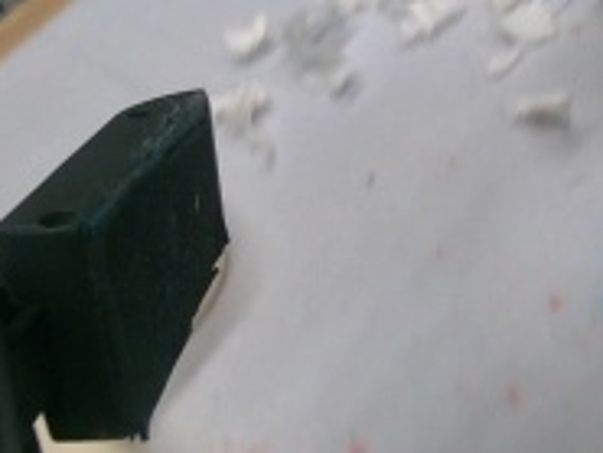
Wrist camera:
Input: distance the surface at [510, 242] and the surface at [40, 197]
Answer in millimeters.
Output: 157mm
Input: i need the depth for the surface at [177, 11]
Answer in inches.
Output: 15.0in
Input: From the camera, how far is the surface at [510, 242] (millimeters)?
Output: 212mm
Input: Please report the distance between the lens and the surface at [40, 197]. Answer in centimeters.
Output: 8.6cm
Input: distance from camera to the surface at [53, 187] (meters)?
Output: 0.088m
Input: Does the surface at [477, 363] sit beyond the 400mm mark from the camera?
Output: nope
